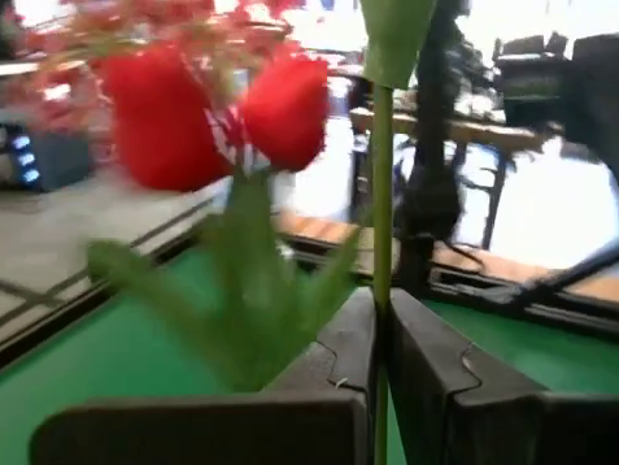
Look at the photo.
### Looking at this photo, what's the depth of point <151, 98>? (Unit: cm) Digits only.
12

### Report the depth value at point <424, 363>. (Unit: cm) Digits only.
7

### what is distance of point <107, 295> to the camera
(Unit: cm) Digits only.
57

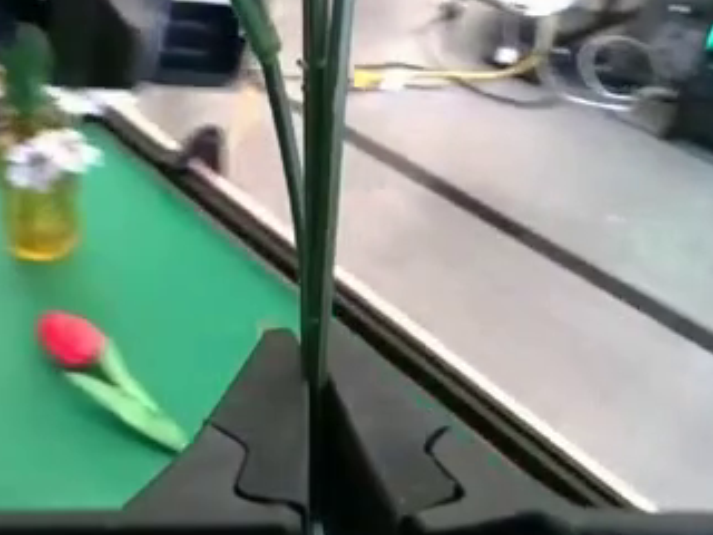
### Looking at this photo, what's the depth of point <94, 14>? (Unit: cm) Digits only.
15

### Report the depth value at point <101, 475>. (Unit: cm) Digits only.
45

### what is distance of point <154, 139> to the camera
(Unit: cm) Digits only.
71

